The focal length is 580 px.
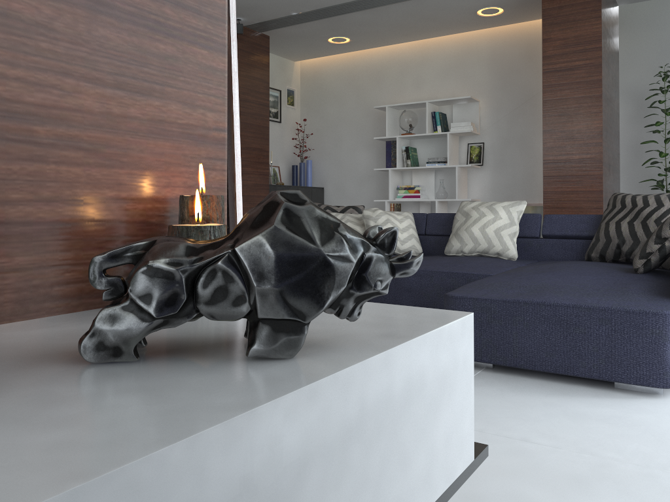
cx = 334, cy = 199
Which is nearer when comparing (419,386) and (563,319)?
(419,386)

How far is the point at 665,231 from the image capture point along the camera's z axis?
269 centimetres

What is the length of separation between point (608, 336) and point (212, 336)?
1815mm

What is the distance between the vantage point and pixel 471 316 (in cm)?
73

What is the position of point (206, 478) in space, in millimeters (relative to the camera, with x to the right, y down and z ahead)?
(-77, 166, 344)

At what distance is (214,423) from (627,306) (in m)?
1.99

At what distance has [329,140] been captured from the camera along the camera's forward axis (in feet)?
24.0

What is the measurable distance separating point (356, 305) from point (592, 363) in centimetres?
181

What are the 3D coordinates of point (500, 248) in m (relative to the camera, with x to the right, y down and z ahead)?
(1.05, 0.31, 3.68)

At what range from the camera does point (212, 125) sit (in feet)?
3.10

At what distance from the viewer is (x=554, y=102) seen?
474 cm

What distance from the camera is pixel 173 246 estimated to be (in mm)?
500

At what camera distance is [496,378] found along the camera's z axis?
2174 mm

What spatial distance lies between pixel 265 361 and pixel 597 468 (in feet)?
4.15

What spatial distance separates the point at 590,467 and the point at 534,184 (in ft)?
15.8

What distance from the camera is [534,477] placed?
1.37 meters

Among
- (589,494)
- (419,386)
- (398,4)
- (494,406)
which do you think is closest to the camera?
(419,386)

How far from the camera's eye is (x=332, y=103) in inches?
288

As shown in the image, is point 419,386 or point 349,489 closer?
point 349,489

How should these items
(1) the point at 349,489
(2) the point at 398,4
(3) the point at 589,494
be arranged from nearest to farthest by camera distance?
(1) the point at 349,489
(3) the point at 589,494
(2) the point at 398,4

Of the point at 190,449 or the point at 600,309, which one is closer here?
the point at 190,449

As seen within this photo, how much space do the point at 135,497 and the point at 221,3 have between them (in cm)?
82

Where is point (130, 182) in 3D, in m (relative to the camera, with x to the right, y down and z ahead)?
(-0.29, -0.02, 0.81)
